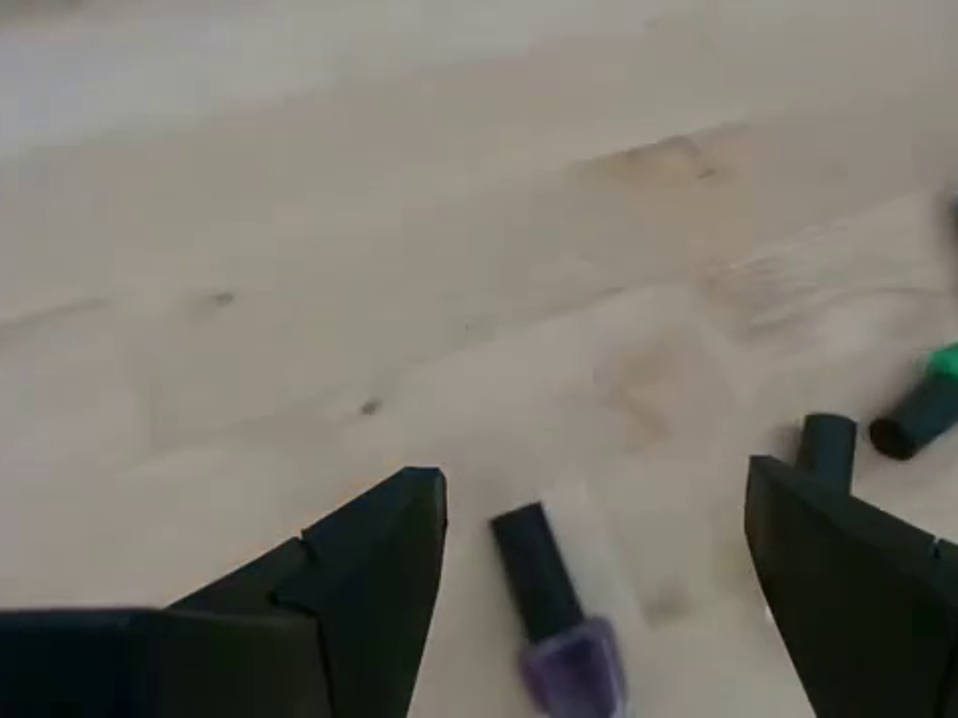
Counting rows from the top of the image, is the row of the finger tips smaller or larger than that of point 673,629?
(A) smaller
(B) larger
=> A
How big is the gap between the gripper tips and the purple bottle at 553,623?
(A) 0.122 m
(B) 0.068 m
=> B
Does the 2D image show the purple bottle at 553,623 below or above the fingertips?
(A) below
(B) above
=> A
